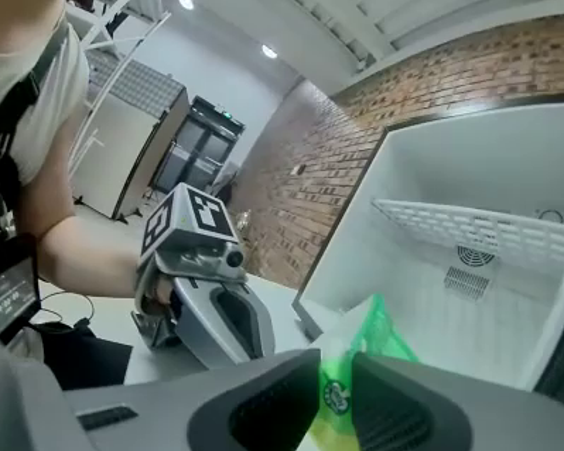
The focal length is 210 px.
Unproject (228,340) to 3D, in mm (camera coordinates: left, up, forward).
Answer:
(43, -83, 149)

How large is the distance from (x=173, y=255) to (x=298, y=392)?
0.537ft

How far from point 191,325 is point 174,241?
7.5 cm

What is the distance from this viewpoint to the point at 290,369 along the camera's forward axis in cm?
7.9

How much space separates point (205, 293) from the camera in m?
0.18

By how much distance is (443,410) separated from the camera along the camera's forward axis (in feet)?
0.13

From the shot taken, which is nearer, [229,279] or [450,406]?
[450,406]

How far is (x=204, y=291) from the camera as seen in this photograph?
0.18 m

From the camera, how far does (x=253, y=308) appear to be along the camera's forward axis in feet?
0.65

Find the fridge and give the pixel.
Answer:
[481, 208]

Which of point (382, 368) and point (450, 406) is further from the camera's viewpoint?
point (382, 368)

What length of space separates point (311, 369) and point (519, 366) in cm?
31.4

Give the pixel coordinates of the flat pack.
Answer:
(373,337)

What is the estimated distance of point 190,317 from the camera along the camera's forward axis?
161mm

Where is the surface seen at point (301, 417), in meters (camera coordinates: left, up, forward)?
(-0.004, -0.090, 0.080)

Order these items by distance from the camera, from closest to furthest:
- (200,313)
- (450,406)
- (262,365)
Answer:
(450,406)
(262,365)
(200,313)

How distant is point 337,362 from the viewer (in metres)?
0.09

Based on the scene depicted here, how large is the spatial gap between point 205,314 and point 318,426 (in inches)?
4.33

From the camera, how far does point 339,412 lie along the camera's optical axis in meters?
0.08
